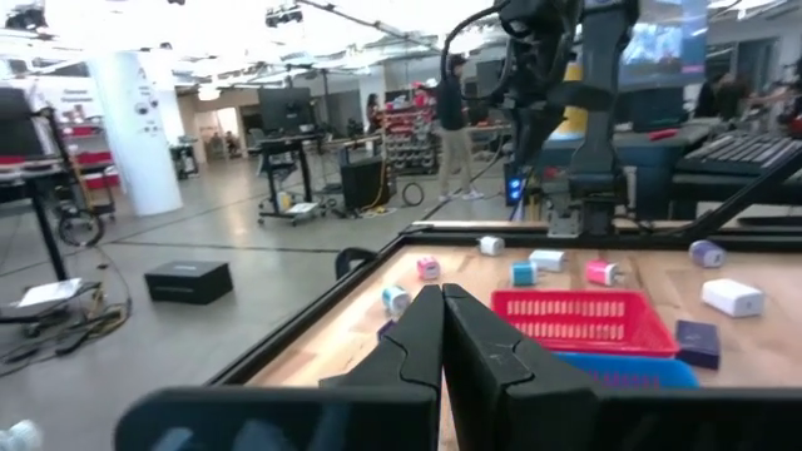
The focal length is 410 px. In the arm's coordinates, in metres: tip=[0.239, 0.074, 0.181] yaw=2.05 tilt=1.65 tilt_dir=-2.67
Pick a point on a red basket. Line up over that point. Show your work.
Red basket: at (578, 321)
Spot straight below the gripper: below the image
Offset right in the image ≈ 0.156 m
Offset up in the image ≈ 0.295 m
Image right, in the arm's axes = (cos(yaw), sin(yaw)) = (cos(2.05), sin(2.05)) = (-0.461, 0.887)
Image up, in the arm's axes = (-sin(yaw), cos(yaw)) = (-0.887, -0.461)
Move = offset right * image right + offset up * image up = 0.156 * (-0.461, 0.887) + 0.295 * (-0.887, -0.461) = (-0.334, 0.002) m
Target = tip + move = (0.239, 0.074) + (-0.334, 0.002) = (-0.095, 0.076) m
Distance to move = sqrt((-0.334)^2 + 0.002^2) = 0.334 m
Lined up already (within 0.02 m)? 0.334 >= 0.02, so no
